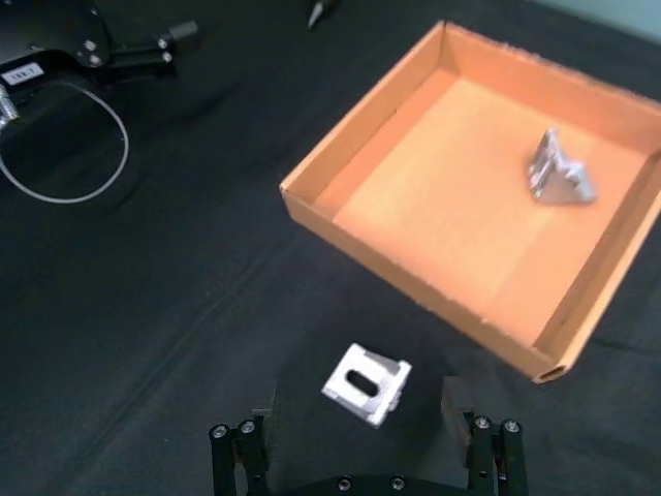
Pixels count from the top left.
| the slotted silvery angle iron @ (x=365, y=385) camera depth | 24.6 cm. |
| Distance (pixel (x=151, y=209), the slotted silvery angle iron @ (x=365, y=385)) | 21.3 cm. |
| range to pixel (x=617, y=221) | 28.0 cm. |
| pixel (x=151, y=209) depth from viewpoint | 32.2 cm. |
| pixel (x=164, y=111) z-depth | 37.0 cm. |
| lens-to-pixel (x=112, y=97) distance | 38.3 cm. |
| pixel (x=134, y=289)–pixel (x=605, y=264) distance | 31.3 cm. |
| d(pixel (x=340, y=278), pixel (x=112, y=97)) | 28.9 cm. |
